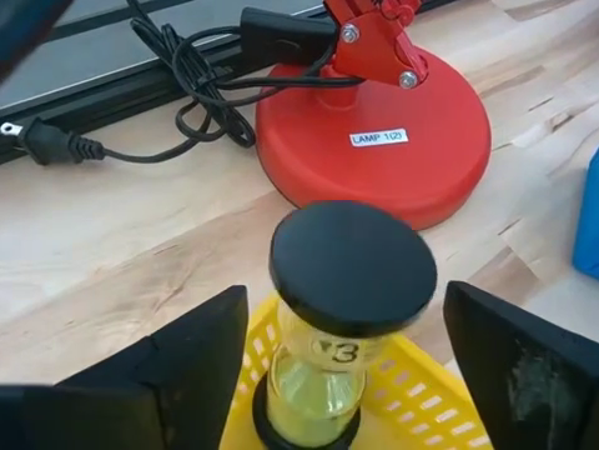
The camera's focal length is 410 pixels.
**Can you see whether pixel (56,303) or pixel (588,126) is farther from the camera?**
pixel (588,126)

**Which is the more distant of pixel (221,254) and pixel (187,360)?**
pixel (221,254)

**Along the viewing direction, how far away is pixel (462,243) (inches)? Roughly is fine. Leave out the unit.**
9

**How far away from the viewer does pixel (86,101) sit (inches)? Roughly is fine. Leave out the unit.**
10

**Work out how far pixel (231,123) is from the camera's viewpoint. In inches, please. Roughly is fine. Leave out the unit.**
9

